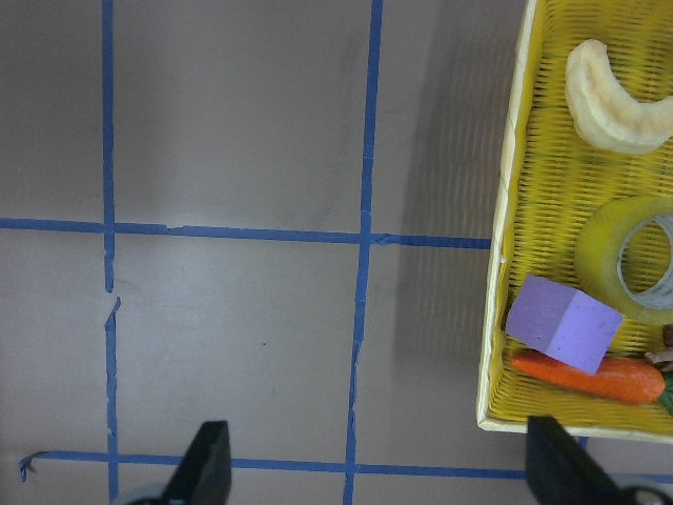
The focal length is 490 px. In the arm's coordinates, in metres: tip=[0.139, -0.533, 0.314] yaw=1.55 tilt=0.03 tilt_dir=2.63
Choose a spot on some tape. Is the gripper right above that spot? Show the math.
Tape: at (604, 239)
Going straight down, the gripper lands at: (349, 285)
Offset right in the picture ≈ 0.224 m
Offset up in the picture ≈ 0.044 m
Picture right, in the arm's axes = (cos(yaw), sin(yaw)) = (cos(1.55), sin(1.55)) = (0.021, 1.000)
Picture up, in the arm's axes = (-sin(yaw), cos(yaw)) = (-1.000, 0.021)
Move = offset right × picture right + offset up × picture up = 0.224 × (0.021, 1.000) + 0.044 × (-1.000, 0.021) = (-0.039, 0.225) m
New position = tip + move = (0.139, -0.533) + (-0.039, 0.225) = (0.100, -0.308) m
Length of the move = √((-0.039)² + 0.225²) = 0.228 m
Lined up (within 0.02 m)? 0.228 ≥ 0.02, so no
